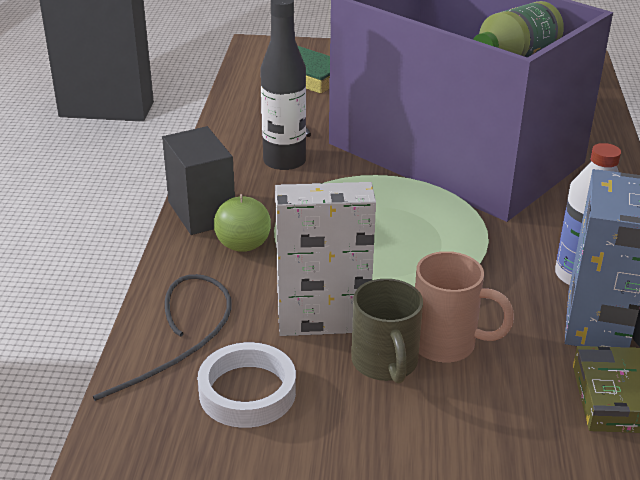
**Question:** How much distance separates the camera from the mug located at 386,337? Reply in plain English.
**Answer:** I'd estimate 0.97 meters.

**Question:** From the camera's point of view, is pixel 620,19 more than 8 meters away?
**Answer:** No

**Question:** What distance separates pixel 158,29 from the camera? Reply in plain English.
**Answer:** That's 3.51 meters.

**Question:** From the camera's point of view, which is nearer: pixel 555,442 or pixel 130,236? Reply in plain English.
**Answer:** It looks like pixel 555,442 is nearer.

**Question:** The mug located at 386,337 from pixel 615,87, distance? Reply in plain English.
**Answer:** I get 0.79 meters.

